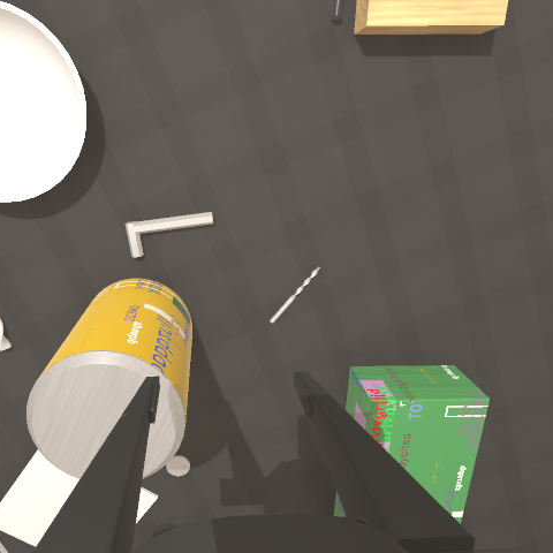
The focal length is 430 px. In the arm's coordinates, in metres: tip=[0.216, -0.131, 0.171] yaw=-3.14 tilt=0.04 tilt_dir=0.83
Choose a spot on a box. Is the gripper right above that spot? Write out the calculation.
Box: pixel (422, 424)
Spot straight below the gripper: (218, 277)
Error right in the picture: about 0.132 m
Error up in the picture: about -0.088 m
Picture right, in the arm's axes = (cos(yaw), sin(yaw)) = (cos(-3.14), sin(-3.14)) = (-1.000, -0.002)
Picture up, in the arm's axes = (-sin(yaw), cos(yaw)) = (0.002, -1.000)
Move = error right * picture right + error up * picture up = 0.132 * (-1.000, -0.002) + (-0.088) * (0.002, -1.000) = (-0.132, 0.088) m
Goal = tip + move = (0.216, -0.131) + (-0.132, 0.088) = (0.084, -0.043) m
Length of the move = sqrt((-0.132)^2 + 0.088^2) = 0.159 m
Lined up (within 0.02 m)? 0.159 >= 0.02, so no
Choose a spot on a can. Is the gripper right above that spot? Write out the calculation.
Can: pixel (112, 372)
Spot straight below the gripper: (218, 277)
Error right in the picture: about -0.050 m
Error up in the picture: about -0.007 m
Picture right, in the arm's axes = (cos(yaw), sin(yaw)) = (cos(-3.14), sin(-3.14)) = (-1.000, -0.002)
Picture up, in the arm's axes = (-sin(yaw), cos(yaw)) = (0.002, -1.000)
Move = error right * picture right + error up * picture up = -0.050 * (-1.000, -0.002) + (-0.007) * (0.002, -1.000) = (0.050, 0.007) m
Goal = tip + move = (0.216, -0.131) + (0.050, 0.007) = (0.266, -0.124) m
Length of the move = sqrt(0.050^2 + 0.007^2) = 0.050 m
Lined up (within 0.02 m)? 0.050 >= 0.02, so no
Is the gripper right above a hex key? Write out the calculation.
Hex key: pixel (161, 225)
Spot straight below the gripper: (218, 277)
Error right in the picture: about -0.037 m
Error up in the picture: about 0.038 m
Picture right, in the arm's axes = (cos(yaw), sin(yaw)) = (cos(-3.14), sin(-3.14)) = (-1.000, -0.002)
Picture up, in the arm's axes = (-sin(yaw), cos(yaw)) = (0.002, -1.000)
Move = error right * picture right + error up * picture up = -0.037 * (-1.000, -0.002) + 0.038 * (0.002, -1.000) = (0.037, -0.038) m
Goal = tip + move = (0.216, -0.131) + (0.037, -0.038) = (0.253, -0.169) m
Length of the move = sqrt(0.037^2 + (-0.038)^2) = 0.053 m
Lined up (within 0.02 m)? 0.053 >= 0.02, so no
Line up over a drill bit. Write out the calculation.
Drill bit: pixel (293, 297)
Spot straight below the gripper: (218, 277)
Error right in the picture: about 0.051 m
Error up in the picture: about -0.015 m
Picture right, in the arm's axes = (cos(yaw), sin(yaw)) = (cos(-3.14), sin(-3.14)) = (-1.000, -0.002)
Picture up, in the arm's axes = (-sin(yaw), cos(yaw)) = (0.002, -1.000)
Move = error right * picture right + error up * picture up = 0.051 * (-1.000, -0.002) + (-0.015) * (0.002, -1.000) = (-0.051, 0.015) m
Goal = tip + move = (0.216, -0.131) + (-0.051, 0.015) = (0.165, -0.116) m
Length of the move = sqrt((-0.051)^2 + 0.015^2) = 0.053 m
Lined up before the move (within 0.02 m)? 0.053 >= 0.02, so no
